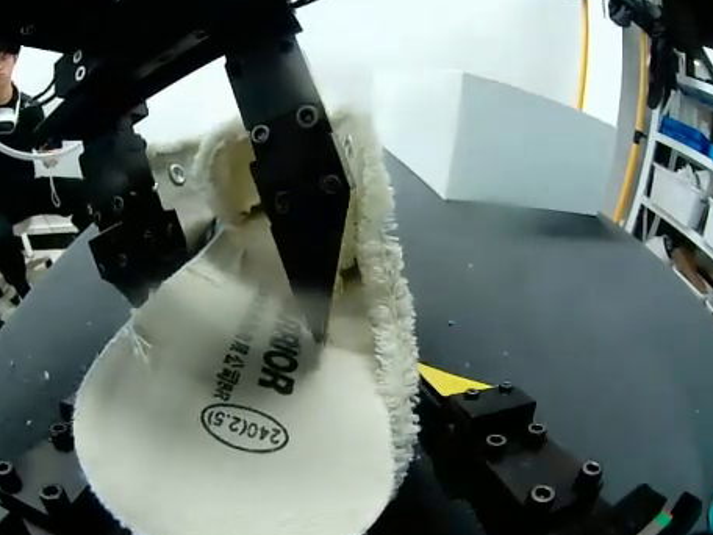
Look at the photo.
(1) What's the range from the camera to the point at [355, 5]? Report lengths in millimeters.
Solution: ~1001 mm
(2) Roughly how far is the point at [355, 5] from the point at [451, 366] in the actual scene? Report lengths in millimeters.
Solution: ~1364 mm
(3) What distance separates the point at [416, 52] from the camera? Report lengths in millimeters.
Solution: ~1156 mm
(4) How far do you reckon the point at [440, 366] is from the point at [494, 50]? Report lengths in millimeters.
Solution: ~1606 mm
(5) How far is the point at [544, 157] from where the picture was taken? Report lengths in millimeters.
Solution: ~345 mm
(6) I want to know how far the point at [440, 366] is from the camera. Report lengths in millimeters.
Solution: ~152 mm
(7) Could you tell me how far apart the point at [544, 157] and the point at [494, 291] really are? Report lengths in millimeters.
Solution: ~244 mm
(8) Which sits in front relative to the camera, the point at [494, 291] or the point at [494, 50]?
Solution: The point at [494, 291]
